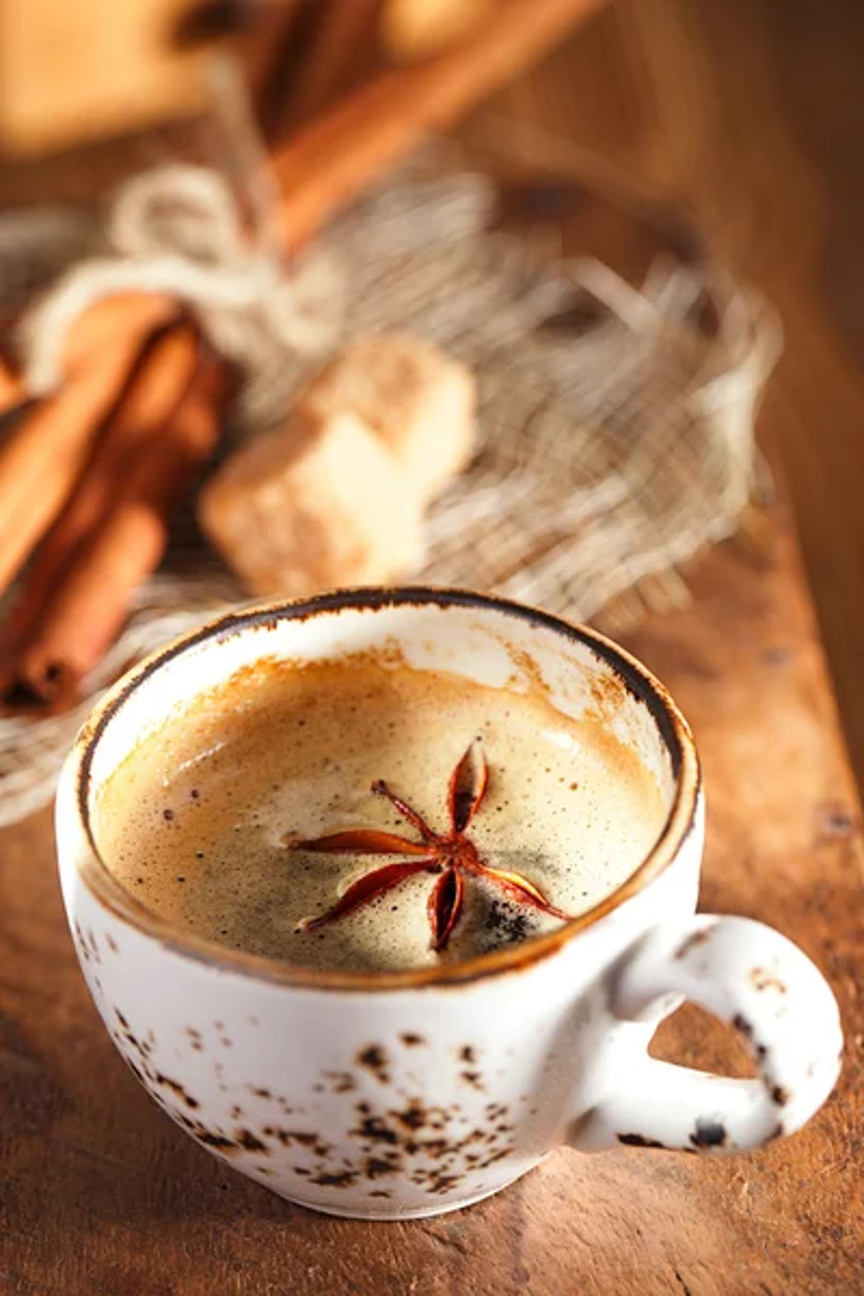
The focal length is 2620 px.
(1) Would you mind estimating how wide the brown sugar cube seen at (314, 508) is?
Solution: 0.032 meters
(2) Determine whether the star anise seen at (433, 858) is narrower than 0.01 meters. Yes or no?
Solution: no
(3) How far apart, point to point, are the brown sugar cube seen at (314, 508) and the twine bow knot seen at (199, 275)?
Solution: 0.066 meters
(4) teleop here, will the twine bow knot seen at (199, 275) fit between the pads at 0.029 meters open? Yes or no?
Solution: no
